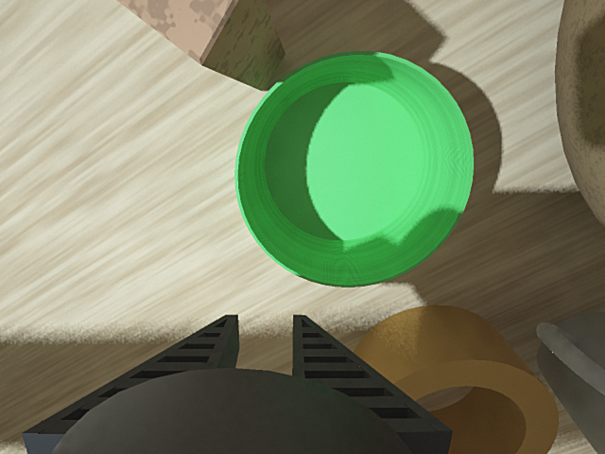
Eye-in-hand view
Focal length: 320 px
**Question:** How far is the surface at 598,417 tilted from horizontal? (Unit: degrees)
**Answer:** 87 deg

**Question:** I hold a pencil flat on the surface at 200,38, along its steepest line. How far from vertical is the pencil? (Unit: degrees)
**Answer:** 90 deg

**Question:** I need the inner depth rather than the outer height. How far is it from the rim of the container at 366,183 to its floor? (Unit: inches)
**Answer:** 1.6 in

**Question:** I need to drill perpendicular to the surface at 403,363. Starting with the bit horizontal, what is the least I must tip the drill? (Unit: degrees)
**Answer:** 0 deg

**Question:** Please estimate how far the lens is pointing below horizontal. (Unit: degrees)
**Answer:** 70 deg

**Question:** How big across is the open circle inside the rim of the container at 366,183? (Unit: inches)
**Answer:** 3.8 in

